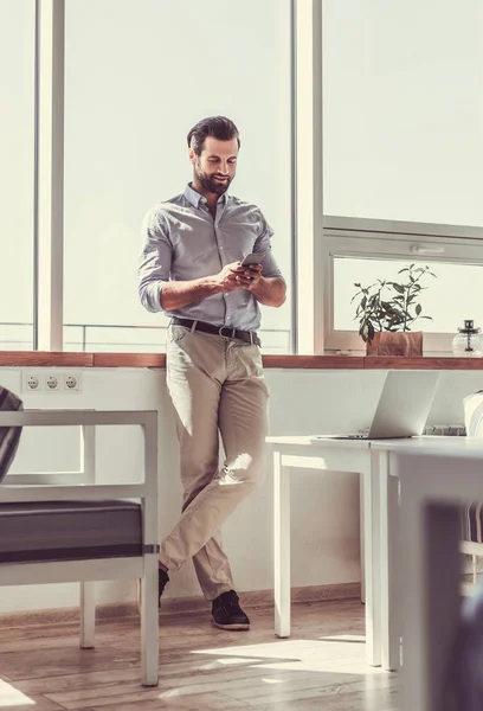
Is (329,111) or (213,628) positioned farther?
(329,111)

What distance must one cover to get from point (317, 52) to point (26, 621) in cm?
246

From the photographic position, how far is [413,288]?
14.0 feet

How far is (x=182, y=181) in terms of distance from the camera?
3.89m

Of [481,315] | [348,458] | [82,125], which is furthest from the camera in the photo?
[481,315]

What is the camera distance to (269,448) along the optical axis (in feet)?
12.9

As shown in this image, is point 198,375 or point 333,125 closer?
point 198,375

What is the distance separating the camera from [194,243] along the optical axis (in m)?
3.50

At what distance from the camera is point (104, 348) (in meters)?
3.75

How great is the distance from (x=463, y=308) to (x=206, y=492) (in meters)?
1.66

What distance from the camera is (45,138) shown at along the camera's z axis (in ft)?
12.1

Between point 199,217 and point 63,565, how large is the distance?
1458 mm

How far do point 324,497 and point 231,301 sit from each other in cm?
96

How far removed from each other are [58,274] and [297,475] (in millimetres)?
1187

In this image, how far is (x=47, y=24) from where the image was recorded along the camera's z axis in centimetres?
367

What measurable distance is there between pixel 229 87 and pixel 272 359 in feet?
3.62

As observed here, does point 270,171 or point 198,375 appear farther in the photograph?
point 270,171

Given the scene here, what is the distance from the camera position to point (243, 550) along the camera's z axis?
12.5 feet

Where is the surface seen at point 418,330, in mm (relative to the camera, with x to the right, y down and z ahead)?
(758, -109, 4383)

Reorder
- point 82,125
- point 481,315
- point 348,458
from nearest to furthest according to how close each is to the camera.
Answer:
point 348,458
point 82,125
point 481,315

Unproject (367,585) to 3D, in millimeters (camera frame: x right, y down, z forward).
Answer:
(345, 630, 2797)

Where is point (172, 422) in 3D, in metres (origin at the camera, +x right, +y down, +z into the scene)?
(-0.25, 0.24, 3.68)

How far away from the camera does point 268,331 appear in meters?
4.11
